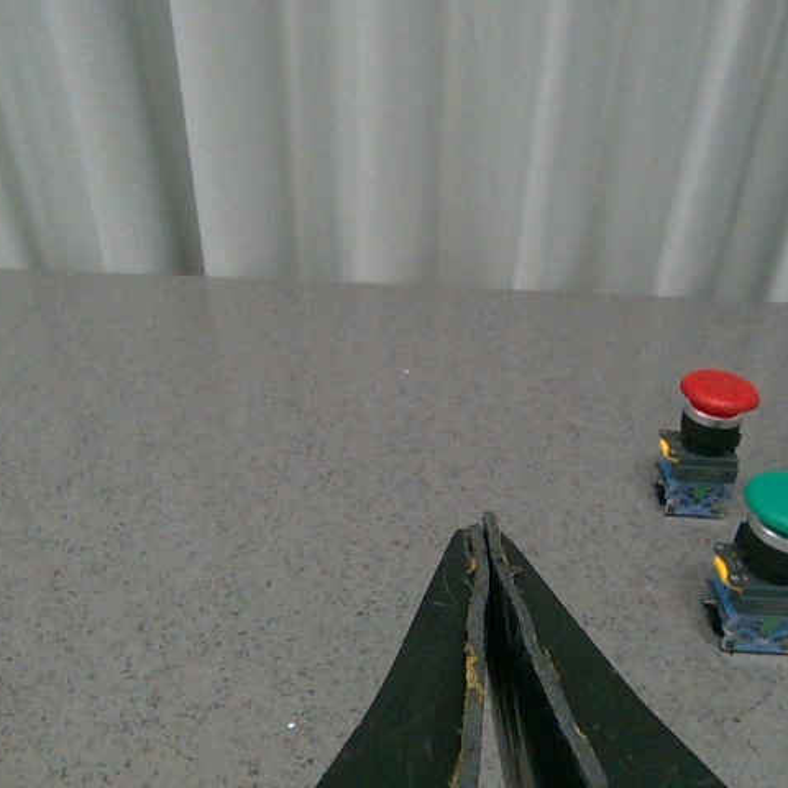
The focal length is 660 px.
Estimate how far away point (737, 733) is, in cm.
25.2
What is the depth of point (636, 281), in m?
0.661
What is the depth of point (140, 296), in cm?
64.0
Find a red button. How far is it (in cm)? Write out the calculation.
Position in the image: (716, 393)
Endpoints: (685, 394), (759, 394)
Size in pixels = 759 - 685 = 74 px
Real size ≈ 3.6 cm
Distance = focal length * real size / size in pixels = 660 * 3.6 / 74 = 32.1 cm
